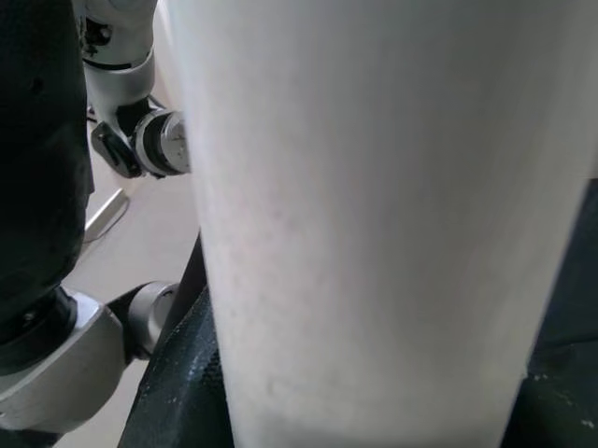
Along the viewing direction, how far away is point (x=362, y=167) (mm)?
Somewhere near 42 millimeters.

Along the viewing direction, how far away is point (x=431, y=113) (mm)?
Somewhere near 39 millimeters.

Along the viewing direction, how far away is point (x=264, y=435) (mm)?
Somewhere near 59 millimeters.

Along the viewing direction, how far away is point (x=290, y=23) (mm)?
Somewhere near 38 millimeters.

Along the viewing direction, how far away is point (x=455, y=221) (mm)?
Somewhere near 44 millimeters.

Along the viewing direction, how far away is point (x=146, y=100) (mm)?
Somewhere near 389 millimeters.

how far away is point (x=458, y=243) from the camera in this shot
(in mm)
The camera is 45 millimeters from point (x=458, y=243).

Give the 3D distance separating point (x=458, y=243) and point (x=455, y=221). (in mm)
Best guess: 3 millimeters.

